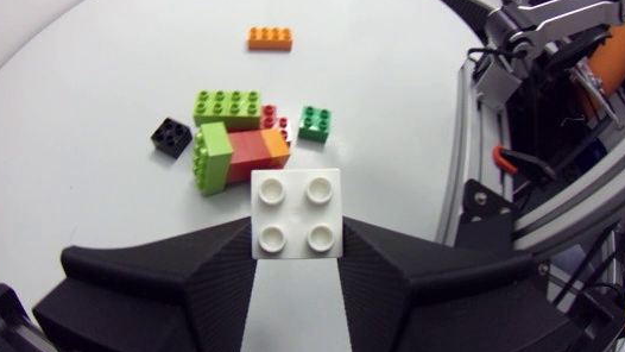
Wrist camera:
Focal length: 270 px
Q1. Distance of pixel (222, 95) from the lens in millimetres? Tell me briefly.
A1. About 232 millimeters from the camera.

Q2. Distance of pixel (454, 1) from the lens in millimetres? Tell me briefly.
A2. About 1486 millimeters from the camera.

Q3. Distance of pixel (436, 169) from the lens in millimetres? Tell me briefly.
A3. About 299 millimeters from the camera.

